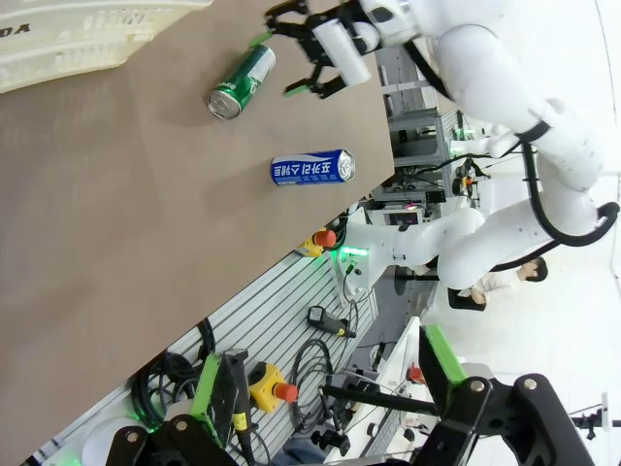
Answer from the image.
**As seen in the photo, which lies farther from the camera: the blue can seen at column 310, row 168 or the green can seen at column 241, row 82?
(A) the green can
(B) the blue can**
(B) the blue can

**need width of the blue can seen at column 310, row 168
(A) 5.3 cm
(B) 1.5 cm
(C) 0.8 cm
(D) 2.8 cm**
(A) 5.3 cm

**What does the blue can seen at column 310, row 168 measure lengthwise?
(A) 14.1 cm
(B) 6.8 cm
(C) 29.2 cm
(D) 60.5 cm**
(A) 14.1 cm

